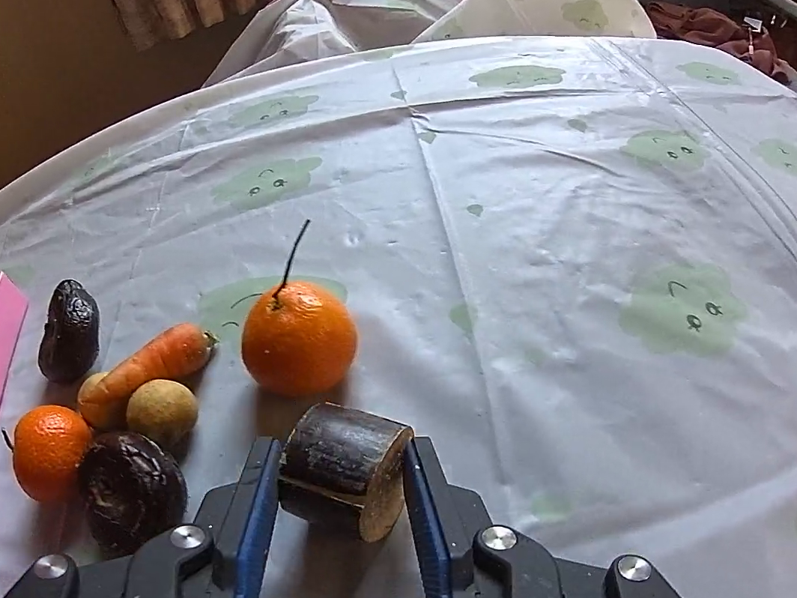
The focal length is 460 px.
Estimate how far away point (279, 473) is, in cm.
11.2
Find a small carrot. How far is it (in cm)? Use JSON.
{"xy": [179, 351], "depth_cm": 17.2}
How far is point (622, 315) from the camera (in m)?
0.15
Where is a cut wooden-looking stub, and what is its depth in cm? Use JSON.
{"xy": [341, 459], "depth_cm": 10.9}
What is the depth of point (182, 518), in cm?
13.6
